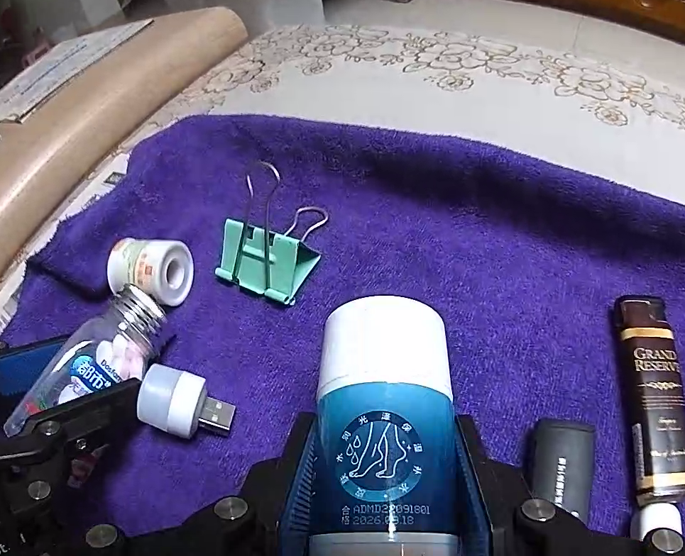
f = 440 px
How far does the small black cylinder at (565, 460) sit from the brown tube at (657, 400)? Answer in a sentence.
As the crow flies, the brown tube at (657, 400) to the small black cylinder at (565, 460) is 1.6 inches.
i need the depth for the blue stick tube at (385, 442)
Answer in a sentence.
The distance from the camera to the blue stick tube at (385, 442) is 3.5 inches.
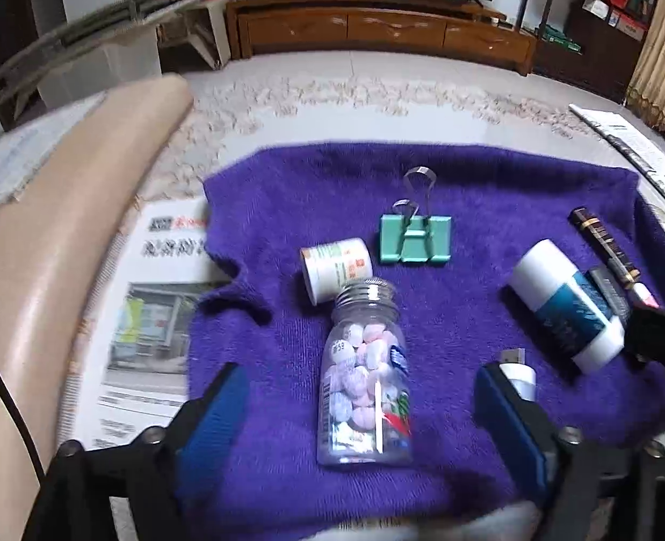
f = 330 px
How far does the green binder clip at (416, 239) sit from the small white pill bottle at (338, 269)? Answer in a sentence.
As the crow flies, the small white pill bottle at (338, 269) to the green binder clip at (416, 239) is 2.2 inches.
i need the depth for the purple towel at (475, 185)
Answer in a sentence.
The distance from the camera to the purple towel at (475, 185) is 8.9 inches.
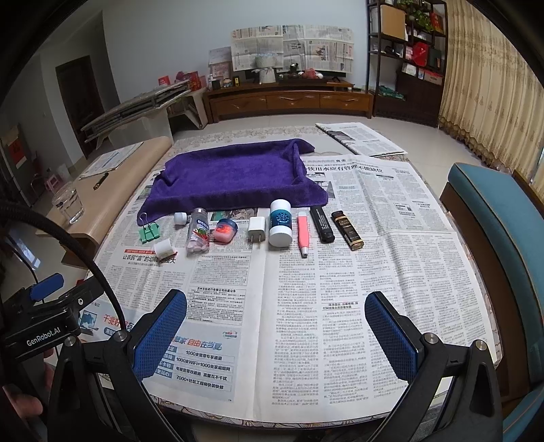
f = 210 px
How far does the purple towel at (235, 177) sit from the folded newspaper at (360, 137)? Answer in a sentence.
As the crow flies, the folded newspaper at (360, 137) to the purple towel at (235, 177) is 16.9 inches.
i need the depth for the folded newspaper at (360, 137)
Answer in a sentence.
The distance from the camera to the folded newspaper at (360, 137) is 23.3 inches.
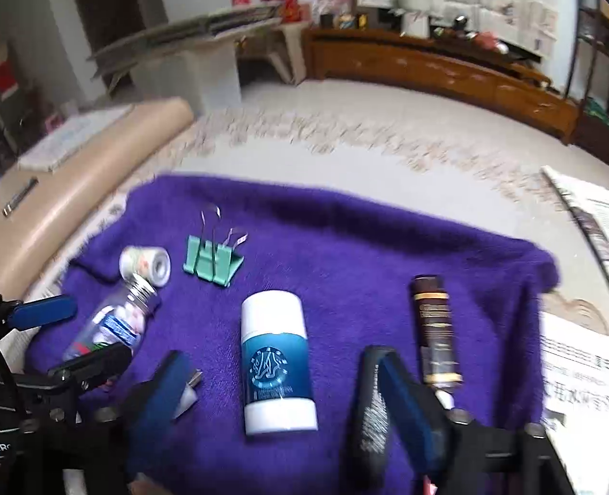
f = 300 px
How far does the brown lighter at (434, 330) sit from the black case at (369, 411)? Answer in a sentence.
As the crow flies, the black case at (369, 411) to the brown lighter at (434, 330) is 2.5 inches.
i need the depth for the black case at (369, 411)
Answer in a sentence.
The distance from the camera to the black case at (369, 411) is 5.3 inches.
